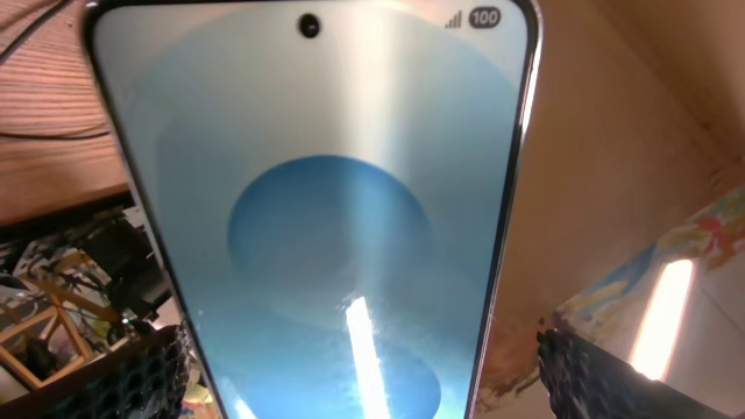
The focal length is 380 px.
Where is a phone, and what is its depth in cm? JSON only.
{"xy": [319, 118], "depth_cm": 6.5}
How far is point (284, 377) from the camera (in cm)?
10.0
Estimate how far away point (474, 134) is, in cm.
6.6
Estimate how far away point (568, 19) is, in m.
0.76
